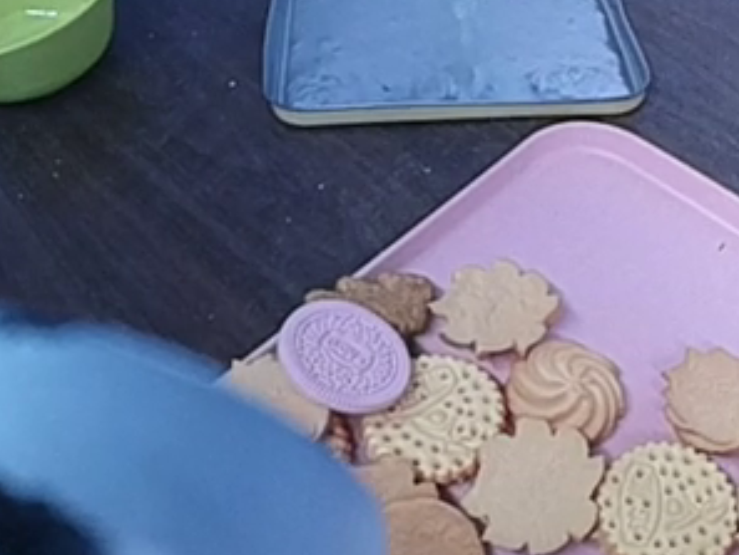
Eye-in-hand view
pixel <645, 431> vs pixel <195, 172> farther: Pixel <195, 172>.
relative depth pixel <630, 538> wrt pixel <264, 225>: -111 mm.
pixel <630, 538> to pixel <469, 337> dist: 89 mm.
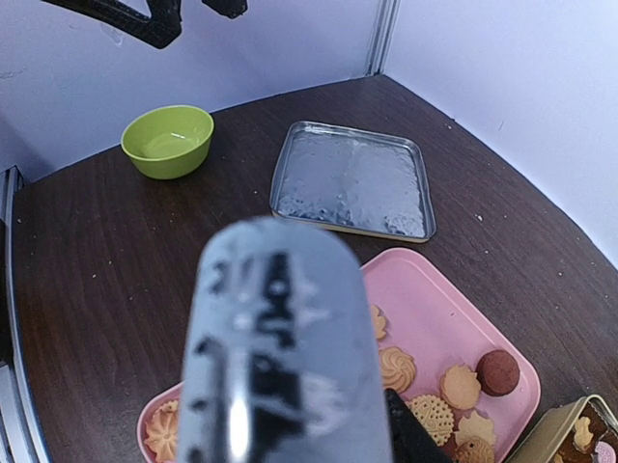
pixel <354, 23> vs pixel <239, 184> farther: Pixel <354, 23>.
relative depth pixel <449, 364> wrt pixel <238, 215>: -82 mm.
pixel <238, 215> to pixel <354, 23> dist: 476 mm.
